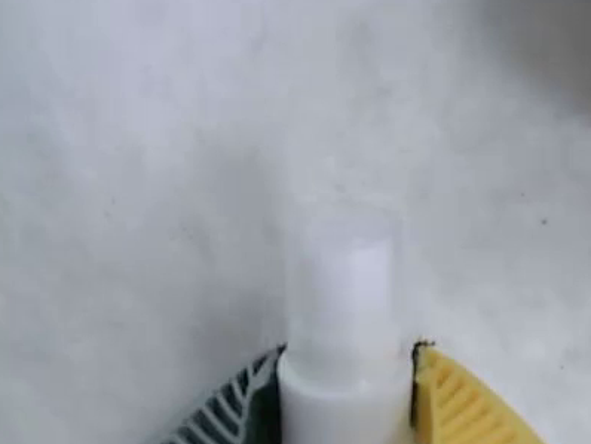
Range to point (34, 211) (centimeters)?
18.1 centimeters

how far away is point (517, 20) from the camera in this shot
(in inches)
6.4 inches

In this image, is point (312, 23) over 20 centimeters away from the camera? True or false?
False

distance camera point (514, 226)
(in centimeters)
15.5 centimeters

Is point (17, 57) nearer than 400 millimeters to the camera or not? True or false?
True

